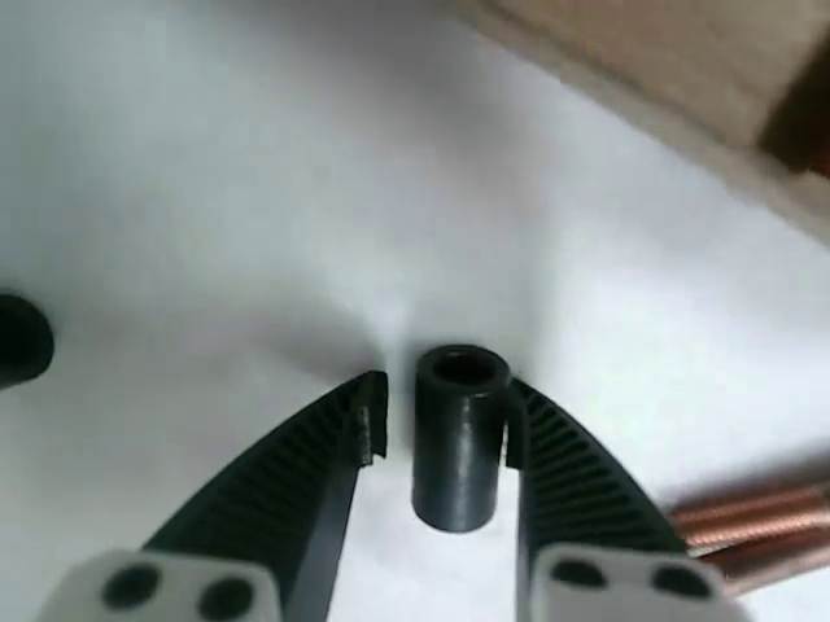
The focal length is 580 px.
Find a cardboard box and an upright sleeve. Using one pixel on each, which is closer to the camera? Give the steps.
Cardboard box: at (649, 65), depth ~ 8.2 cm
Upright sleeve: at (459, 441), depth ~ 10.7 cm
Depths: 8.2 < 10.7
Answer: cardboard box
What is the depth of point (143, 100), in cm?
8.8
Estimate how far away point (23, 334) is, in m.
0.104
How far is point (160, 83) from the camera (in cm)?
8.6
